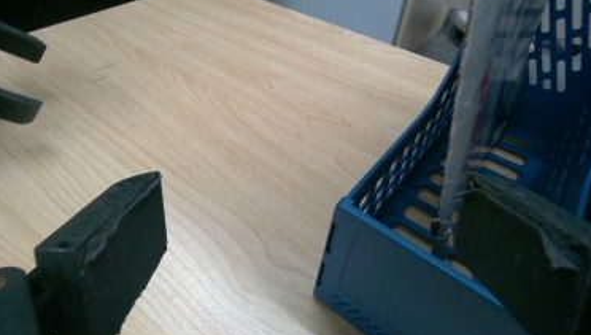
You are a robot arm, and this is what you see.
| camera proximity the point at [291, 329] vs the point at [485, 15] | The point at [485, 15]. |
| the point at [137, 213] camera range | 3.0 inches. |
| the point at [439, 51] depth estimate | 69.3 inches. |
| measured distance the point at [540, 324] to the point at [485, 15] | 3.3 inches. |
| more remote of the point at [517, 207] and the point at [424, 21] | The point at [424, 21]. |
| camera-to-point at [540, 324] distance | 2.7 inches. |
